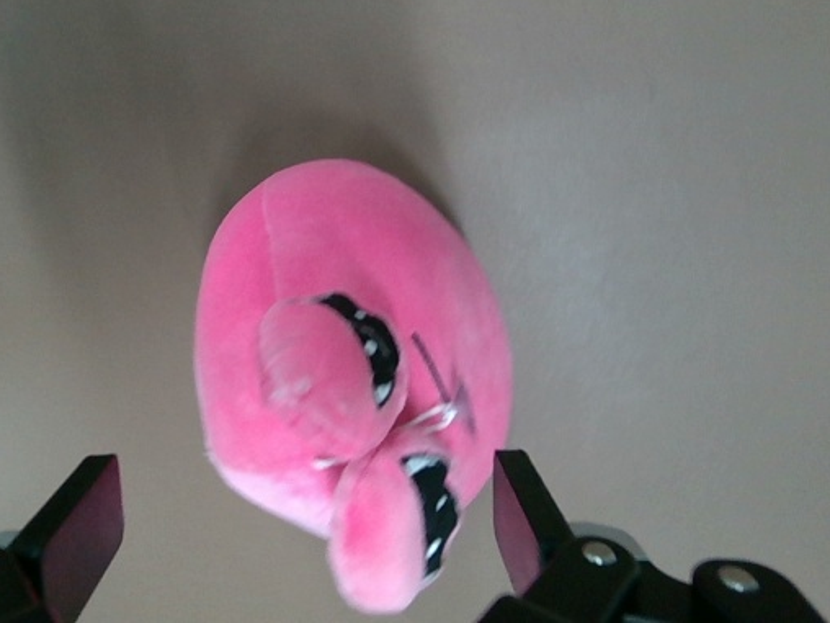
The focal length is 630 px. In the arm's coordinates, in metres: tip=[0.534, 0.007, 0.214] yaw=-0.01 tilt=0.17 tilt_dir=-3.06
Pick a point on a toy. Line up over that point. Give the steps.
Toy: at (355, 368)
Spot straight below the gripper: (325, 428)
Error right in the picture ~ 0.007 m
Error up in the picture ~ 0.014 m
Picture right, in the arm's axes = (cos(yaw), sin(yaw)) = (cos(-0.01), sin(-0.01)) = (1.000, -0.010)
Picture up, in the arm's axes = (-sin(yaw), cos(yaw)) = (0.010, 1.000)
Move = error right * picture right + error up * picture up = 0.007 * (1.000, -0.010) + 0.014 * (0.010, 1.000) = (0.007, 0.014) m
Target = tip + move = (0.534, 0.007) + (0.007, 0.014) = (0.541, 0.021) m
Distance to move = sqrt(0.007**2 + 0.014**2) = 0.016 m
Already lined up (within 0.02 m)? 0.016 < 0.02, so yes
